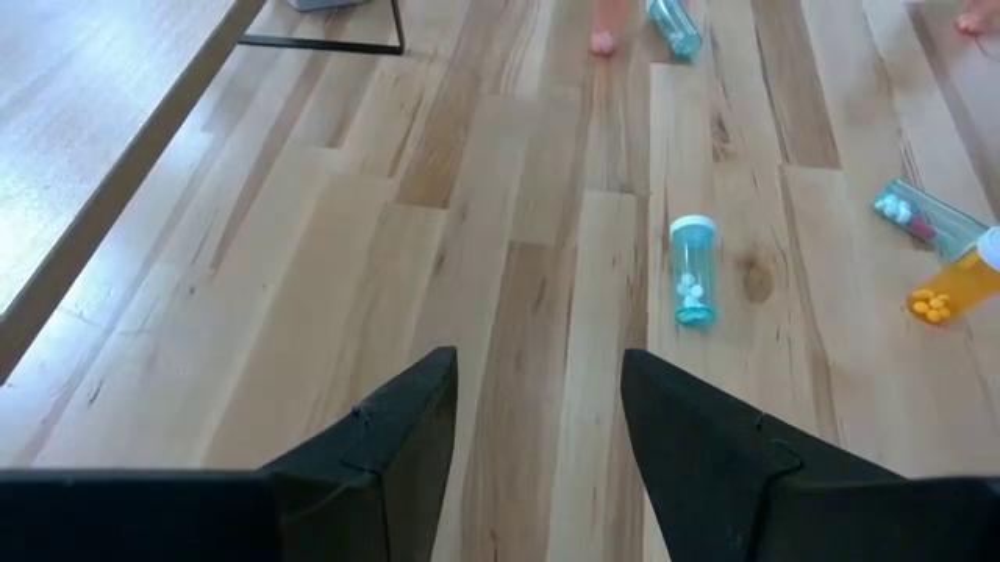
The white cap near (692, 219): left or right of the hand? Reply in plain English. Relative to the gripper, the white cap near (692, 219) is on the right.
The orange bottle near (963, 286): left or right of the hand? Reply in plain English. Relative to the gripper, the orange bottle near (963, 286) is on the right.
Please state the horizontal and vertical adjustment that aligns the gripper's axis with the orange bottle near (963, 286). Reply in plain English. The sideways and vertical offset from the gripper's axis to the orange bottle near (963, 286) is 9.1 inches to the right and 1.4 inches down.
